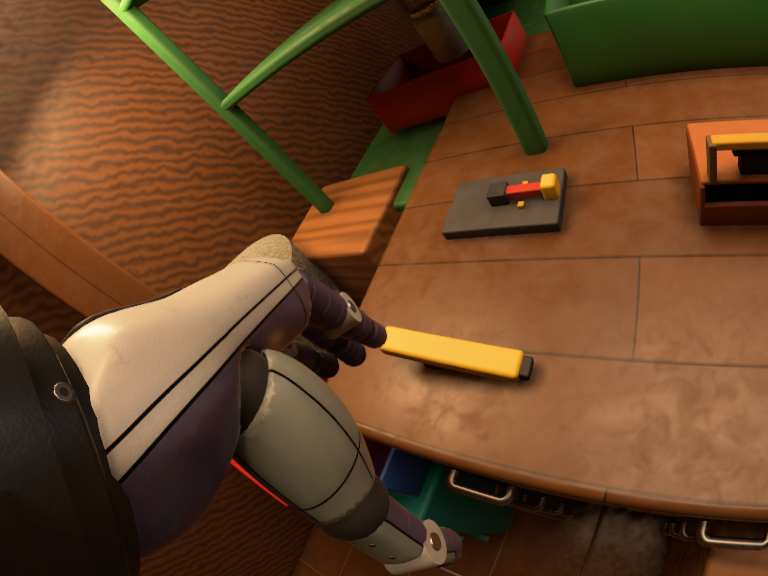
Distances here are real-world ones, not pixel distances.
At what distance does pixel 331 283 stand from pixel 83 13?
128.1 centimetres

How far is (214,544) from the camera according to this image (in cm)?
115.8

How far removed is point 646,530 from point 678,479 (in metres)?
0.952

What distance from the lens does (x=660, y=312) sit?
1.170ft

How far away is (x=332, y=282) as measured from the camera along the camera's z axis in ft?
3.479

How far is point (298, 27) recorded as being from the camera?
1440mm

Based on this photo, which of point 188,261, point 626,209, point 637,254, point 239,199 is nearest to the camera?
point 637,254

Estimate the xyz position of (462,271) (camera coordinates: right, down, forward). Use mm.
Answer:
(120, -25, 577)

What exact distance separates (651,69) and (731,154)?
366mm

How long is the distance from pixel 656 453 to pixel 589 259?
261mm

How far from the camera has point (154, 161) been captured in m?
1.050

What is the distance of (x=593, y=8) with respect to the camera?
49.0 centimetres

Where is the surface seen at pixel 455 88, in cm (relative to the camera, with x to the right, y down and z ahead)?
(18.8, -52.3, 90.3)

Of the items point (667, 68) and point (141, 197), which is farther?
point (141, 197)

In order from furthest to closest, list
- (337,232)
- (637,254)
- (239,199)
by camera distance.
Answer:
1. (239,199)
2. (337,232)
3. (637,254)

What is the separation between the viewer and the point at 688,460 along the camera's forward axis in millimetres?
259

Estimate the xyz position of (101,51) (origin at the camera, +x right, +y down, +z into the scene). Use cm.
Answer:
(-92.9, -77.7, 84.9)

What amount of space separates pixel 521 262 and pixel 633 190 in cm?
20.4

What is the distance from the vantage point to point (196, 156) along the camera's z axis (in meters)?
1.162

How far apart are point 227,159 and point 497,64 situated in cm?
106.1

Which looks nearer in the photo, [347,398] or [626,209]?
[626,209]

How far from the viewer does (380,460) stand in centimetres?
83.4

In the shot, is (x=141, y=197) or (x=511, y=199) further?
(x=141, y=197)
